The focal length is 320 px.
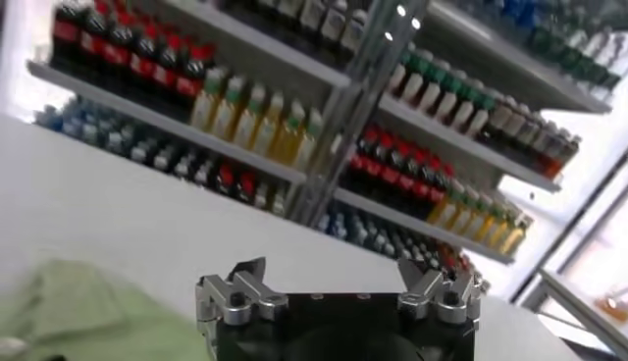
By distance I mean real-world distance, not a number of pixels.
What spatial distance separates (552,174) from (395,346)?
58.67 inches

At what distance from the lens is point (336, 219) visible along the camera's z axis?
1.323 meters

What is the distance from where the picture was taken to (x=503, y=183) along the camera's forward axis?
1658 mm

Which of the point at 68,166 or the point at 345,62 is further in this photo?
the point at 345,62

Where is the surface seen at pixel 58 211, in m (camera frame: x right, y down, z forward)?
(-0.302, 0.030, 0.379)

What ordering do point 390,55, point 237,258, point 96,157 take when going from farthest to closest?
point 390,55, point 96,157, point 237,258

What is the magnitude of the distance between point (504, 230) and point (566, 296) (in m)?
0.307

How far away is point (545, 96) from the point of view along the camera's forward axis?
137.8cm

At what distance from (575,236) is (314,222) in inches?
78.50

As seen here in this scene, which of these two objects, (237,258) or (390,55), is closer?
(237,258)

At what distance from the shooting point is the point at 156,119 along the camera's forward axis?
1012 millimetres

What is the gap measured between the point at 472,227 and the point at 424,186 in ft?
0.953

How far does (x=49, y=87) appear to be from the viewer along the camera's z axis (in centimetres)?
144.1

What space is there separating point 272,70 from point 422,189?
0.758 meters

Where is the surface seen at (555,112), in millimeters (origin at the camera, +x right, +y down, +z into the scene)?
(1217, -368, 1615)

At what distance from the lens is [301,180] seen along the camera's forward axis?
1130 mm

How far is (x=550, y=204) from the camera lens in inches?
76.21

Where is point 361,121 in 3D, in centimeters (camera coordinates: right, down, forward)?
(14.6, -19.7, 99.5)

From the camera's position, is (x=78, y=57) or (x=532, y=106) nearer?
(x=78, y=57)

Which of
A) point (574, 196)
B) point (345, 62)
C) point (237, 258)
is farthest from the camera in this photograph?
point (574, 196)

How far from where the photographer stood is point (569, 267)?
2.195 metres

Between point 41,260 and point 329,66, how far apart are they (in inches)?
36.53

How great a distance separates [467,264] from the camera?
1.435 meters
